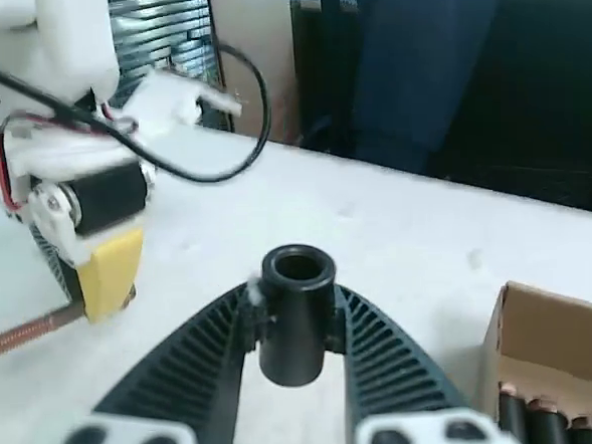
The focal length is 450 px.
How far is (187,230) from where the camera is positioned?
14.95 inches

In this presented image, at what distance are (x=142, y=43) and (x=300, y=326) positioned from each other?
0.926m

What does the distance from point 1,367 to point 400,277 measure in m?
0.256

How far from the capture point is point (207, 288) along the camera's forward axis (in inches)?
12.47

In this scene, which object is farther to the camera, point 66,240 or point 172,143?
point 172,143

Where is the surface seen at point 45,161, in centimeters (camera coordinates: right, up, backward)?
(-9.2, 2.2, -17.1)

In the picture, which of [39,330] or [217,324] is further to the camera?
[39,330]

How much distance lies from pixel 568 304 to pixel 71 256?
9.50 inches

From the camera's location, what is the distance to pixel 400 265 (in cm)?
34.2

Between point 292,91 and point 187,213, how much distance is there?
3.714 feet

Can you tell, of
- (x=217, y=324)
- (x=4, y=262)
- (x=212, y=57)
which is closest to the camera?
(x=217, y=324)

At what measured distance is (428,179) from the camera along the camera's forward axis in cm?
46.2

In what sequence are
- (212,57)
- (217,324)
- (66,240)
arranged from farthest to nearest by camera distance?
(212,57)
(66,240)
(217,324)

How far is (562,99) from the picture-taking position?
1.712 ft

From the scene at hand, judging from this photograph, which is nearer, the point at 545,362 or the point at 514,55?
the point at 545,362

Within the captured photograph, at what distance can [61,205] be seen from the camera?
0.563ft

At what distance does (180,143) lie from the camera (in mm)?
534

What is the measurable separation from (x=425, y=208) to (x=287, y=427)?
0.250 metres

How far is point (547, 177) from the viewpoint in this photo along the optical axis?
624 mm

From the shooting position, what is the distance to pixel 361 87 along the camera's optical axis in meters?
0.493

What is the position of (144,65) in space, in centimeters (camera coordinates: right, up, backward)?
(-30.4, 31.4, -92.4)

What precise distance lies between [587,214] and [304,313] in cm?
39.6

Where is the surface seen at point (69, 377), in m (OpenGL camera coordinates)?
(-0.125, -0.086, -0.255)
